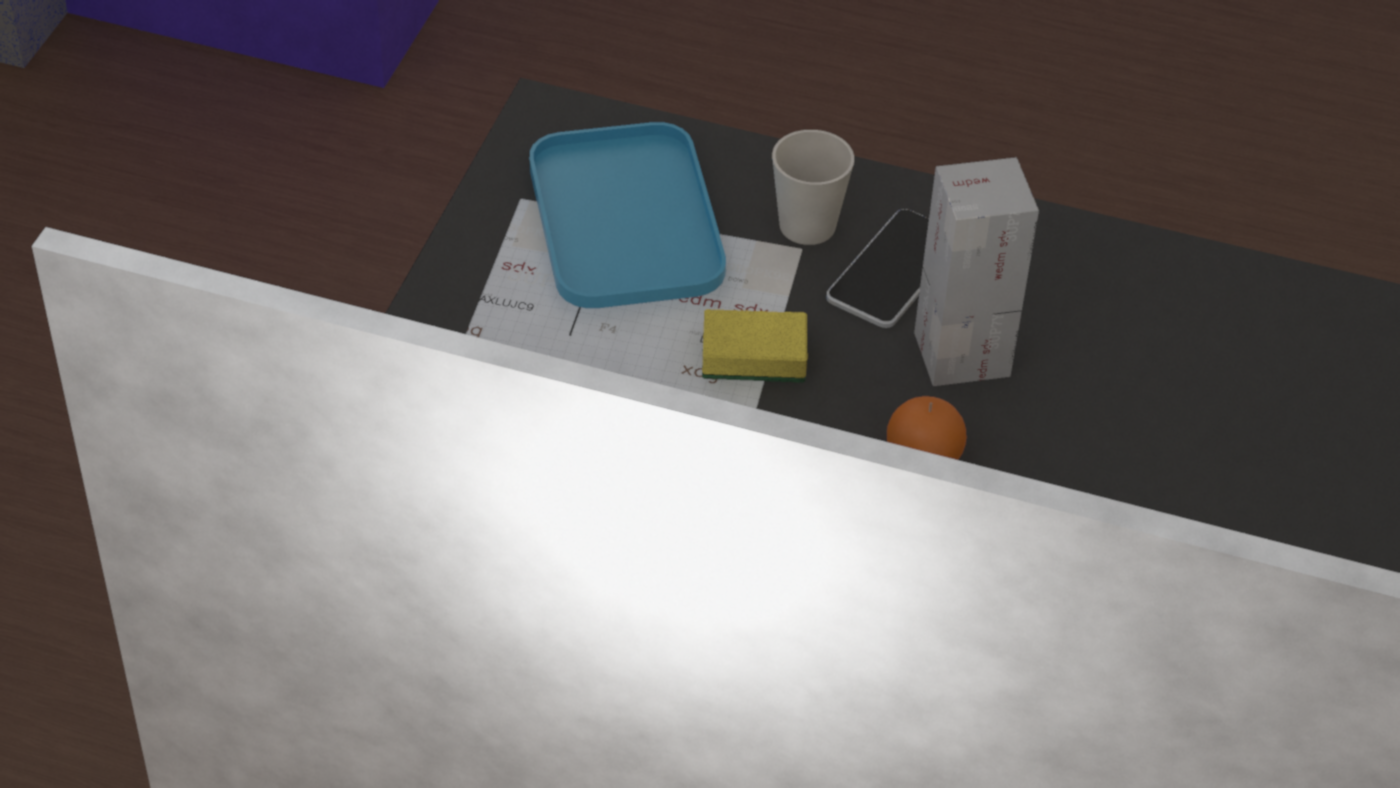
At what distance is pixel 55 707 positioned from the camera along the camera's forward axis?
2.961 metres

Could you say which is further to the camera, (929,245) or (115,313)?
(929,245)

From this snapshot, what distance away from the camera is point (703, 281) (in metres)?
2.539

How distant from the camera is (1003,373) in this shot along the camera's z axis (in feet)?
8.143

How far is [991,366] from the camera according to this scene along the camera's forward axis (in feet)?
8.108

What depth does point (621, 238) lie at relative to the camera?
2.597 m

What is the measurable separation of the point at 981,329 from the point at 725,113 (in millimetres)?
1331

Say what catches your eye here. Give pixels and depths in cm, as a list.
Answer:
- box (975, 270): 236.9 cm
- tray (626, 215): 262.0 cm

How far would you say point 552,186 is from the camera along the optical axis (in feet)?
8.682

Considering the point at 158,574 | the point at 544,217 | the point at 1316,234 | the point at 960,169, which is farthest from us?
the point at 1316,234

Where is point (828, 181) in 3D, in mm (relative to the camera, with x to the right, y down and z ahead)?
(125, -207, 2532)

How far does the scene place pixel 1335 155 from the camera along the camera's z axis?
3.675 meters

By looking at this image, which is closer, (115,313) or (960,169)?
(115,313)

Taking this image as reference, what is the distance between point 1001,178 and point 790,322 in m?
0.260

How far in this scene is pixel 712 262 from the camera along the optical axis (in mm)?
2578

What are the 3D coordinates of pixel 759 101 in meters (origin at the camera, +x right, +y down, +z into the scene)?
(0.085, -0.419, 3.717)

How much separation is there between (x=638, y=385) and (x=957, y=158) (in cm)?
200.8

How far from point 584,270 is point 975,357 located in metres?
0.400
